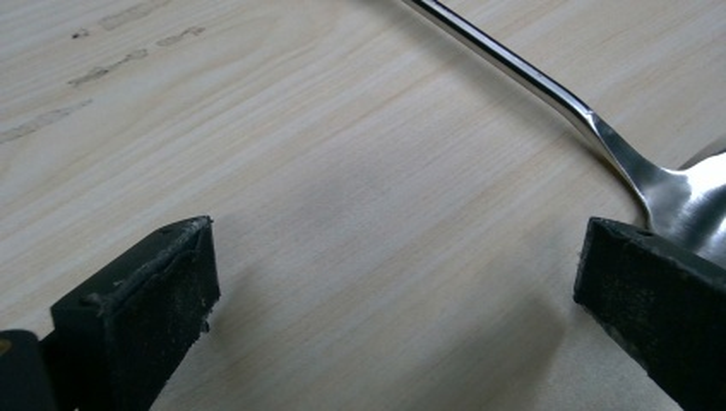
From the spot at pixel 475,165 to the ladle @ 547,84 it is 4.0 cm.
From the spot at pixel 108,184 to the spot at pixel 449,57 it is 12.8 cm.
From the spot at pixel 420,286 to the spot at pixel 189,125 it is 9.5 cm.
